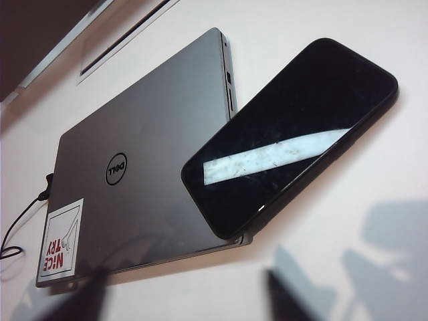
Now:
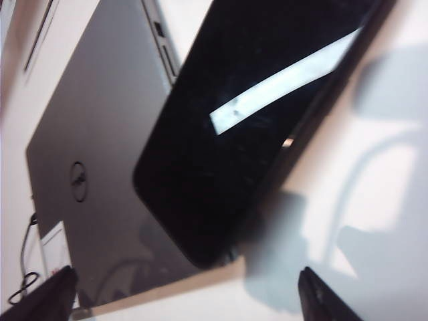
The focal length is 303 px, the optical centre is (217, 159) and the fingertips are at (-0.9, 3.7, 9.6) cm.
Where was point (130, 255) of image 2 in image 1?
[150, 231]
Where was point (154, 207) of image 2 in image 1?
[194, 192]
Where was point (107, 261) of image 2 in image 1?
[123, 235]
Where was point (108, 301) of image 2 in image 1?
[112, 270]
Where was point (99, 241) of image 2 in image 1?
[120, 218]
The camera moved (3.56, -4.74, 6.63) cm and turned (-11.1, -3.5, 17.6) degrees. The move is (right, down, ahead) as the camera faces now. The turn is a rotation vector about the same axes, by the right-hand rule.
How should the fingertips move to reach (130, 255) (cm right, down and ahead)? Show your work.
In image 1: (150, 231)
Lens distortion: small
With the camera's turn undone = (150, 231) rotated by (11.1, 3.5, -17.6) degrees = (186, 185)
Shift in y = 185 - 255 = -70 px
Pixels from centre = 185 - 159 = 26 px
Depth = (focal length * move down - pixels from centre * move ahead) / shift = (303 * (-4.74) - 26 * 6.63) / (-70) = (-1436.22 - 172.38) / (-70) = -1608.6 / (-70) = 23.0 cm
Right of the camera = (x - centre x) * depth / focal length = (130 - 217) * 23.0 / 303 = -6.6 cm
Down from the camera = (y - centre y) * depth / focal length = (255 - 159) * 23.0 / 303 = 7.3 cm
Offset = (right, down, depth) - fingertips = (-6.6, 7.3, 23.0) - (-0.9, 3.7, 9.6) = (-5.7, 3.6, 13.4) cm
Between the fingers? no
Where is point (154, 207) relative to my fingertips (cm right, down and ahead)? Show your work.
In image 1: (194, 192)
Lens distortion: small
With the camera's turn undone = (194, 192) rotated by (11.1, 3.5, -17.6) degrees = (214, 137)
Shift in y = 137 - 207 = -70 px
Pixels from centre = 137 - 159 = -22 px
Depth = (focal length * move down - pixels from centre * move ahead) / shift = (303 * (-4.74) - (-22) * 6.63) / (-70) = (-1436.22 - (-145.86)) / (-70) = -1290.36 / (-70) = 18.4 cm
Right of the camera = (x - centre x) * depth / focal length = (154 - 217) * 18.4 / 303 = -3.8 cm
Down from the camera = (y - centre y) * depth / focal length = (207 - 159) * 18.4 / 303 = 2.9 cm
Offset = (right, down, depth) - fingertips = (-3.8, 2.9, 18.4) - (-0.9, 3.7, 9.6) = (-2.9, -0.8, 8.8) cm
Between the fingers? no
